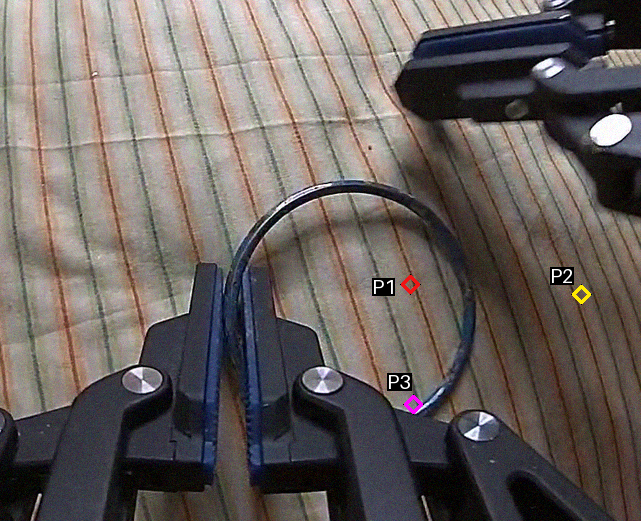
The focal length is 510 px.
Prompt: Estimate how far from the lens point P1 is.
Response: 143 mm

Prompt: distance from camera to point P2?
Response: 158 mm

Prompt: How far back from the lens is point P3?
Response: 135 mm

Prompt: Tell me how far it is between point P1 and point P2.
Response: 67 mm

